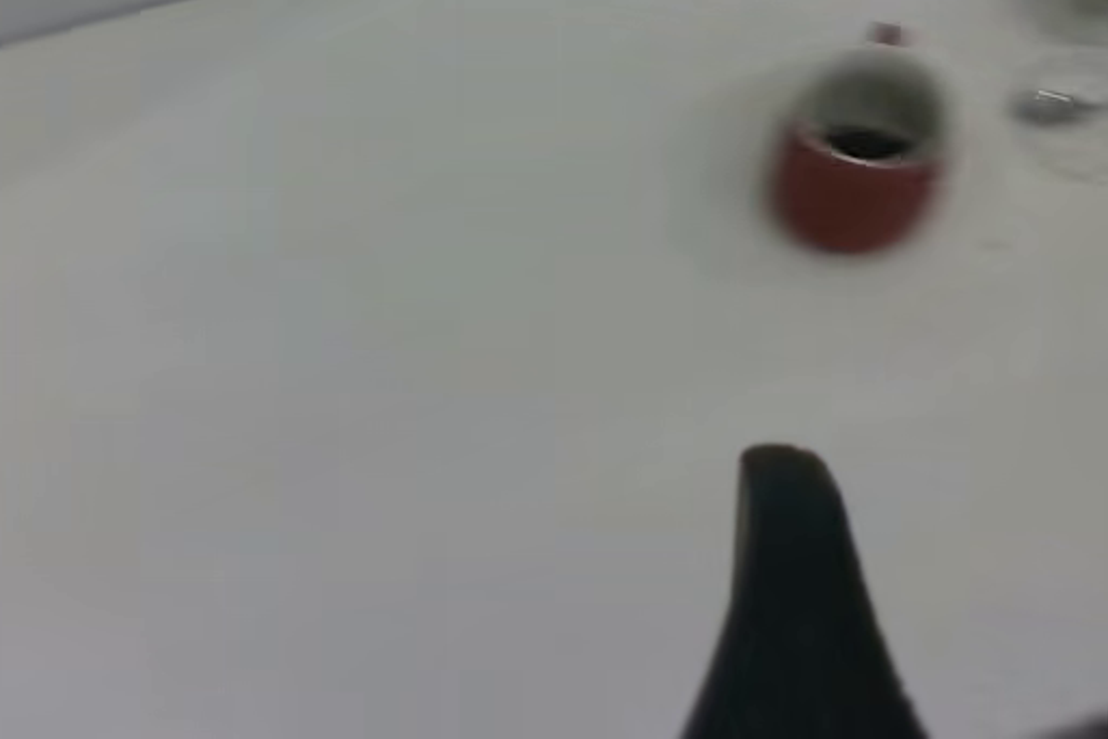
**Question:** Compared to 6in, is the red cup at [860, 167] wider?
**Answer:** no

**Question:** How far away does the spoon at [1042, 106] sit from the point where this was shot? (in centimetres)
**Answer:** approx. 75.3cm

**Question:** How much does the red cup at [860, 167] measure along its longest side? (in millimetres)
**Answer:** approx. 110mm

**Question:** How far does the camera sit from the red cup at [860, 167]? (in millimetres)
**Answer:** approx. 637mm

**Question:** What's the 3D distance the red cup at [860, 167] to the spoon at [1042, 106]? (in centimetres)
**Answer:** approx. 17.7cm

